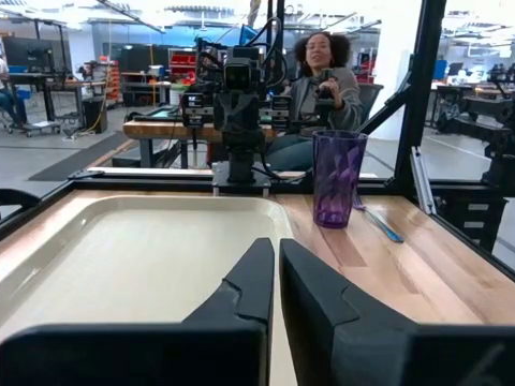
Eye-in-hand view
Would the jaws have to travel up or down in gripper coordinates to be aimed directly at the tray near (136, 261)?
down
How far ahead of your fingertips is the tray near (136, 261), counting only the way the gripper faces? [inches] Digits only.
12.6
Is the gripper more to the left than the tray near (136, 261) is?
no
